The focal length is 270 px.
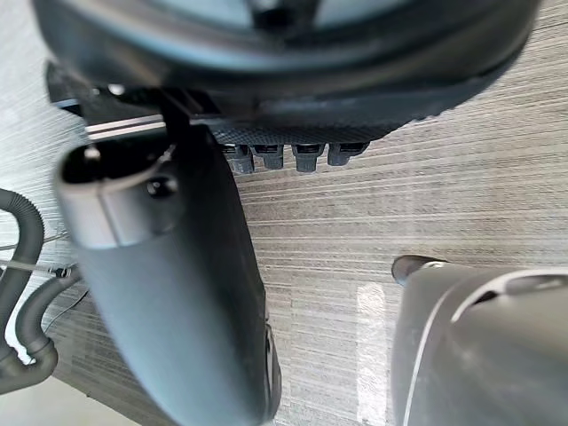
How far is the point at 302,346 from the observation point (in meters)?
0.655

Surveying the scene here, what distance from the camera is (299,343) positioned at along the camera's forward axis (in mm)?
660

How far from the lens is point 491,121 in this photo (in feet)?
1.720

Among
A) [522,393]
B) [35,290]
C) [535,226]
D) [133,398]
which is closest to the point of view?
[522,393]

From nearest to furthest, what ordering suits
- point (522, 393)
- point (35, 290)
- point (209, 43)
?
point (209, 43) < point (522, 393) < point (35, 290)

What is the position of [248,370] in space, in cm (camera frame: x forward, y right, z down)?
(6.3, -0.9, 3.6)

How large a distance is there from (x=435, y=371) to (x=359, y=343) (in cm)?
49.1

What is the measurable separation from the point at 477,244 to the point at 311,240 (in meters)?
0.341

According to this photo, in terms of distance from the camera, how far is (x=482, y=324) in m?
0.137

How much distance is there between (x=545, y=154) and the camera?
0.481 meters

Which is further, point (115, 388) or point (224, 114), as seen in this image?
point (115, 388)

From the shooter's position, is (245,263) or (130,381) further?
(130,381)

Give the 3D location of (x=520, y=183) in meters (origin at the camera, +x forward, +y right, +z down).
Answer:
(0.495, 0.433, -0.063)

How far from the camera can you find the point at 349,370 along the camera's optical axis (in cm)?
59.9

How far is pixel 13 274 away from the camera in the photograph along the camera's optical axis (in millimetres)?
578

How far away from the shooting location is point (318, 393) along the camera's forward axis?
627 millimetres

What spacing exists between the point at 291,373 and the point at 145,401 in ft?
1.760

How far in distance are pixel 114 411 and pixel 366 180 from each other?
109.4cm

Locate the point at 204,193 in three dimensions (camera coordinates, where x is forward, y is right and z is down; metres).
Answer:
(0.053, -0.016, -0.005)

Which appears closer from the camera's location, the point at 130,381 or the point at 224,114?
the point at 224,114

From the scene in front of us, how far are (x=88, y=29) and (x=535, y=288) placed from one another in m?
0.209

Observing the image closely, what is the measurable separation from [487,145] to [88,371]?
1435 mm

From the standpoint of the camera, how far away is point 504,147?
51.1cm
